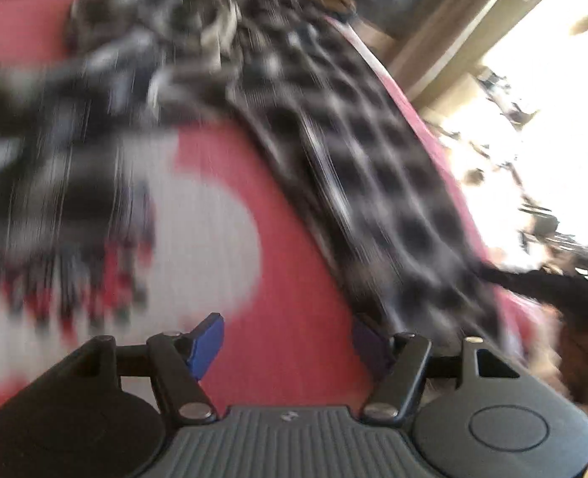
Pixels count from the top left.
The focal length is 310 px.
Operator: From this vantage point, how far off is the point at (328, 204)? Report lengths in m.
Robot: ~0.248 m.
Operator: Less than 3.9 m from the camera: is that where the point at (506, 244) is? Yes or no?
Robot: Yes.
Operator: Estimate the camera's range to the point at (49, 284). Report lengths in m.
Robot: ~0.134 m.
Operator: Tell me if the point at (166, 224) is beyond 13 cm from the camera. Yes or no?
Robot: Yes.
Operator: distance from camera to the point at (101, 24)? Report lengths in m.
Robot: ~0.234 m.
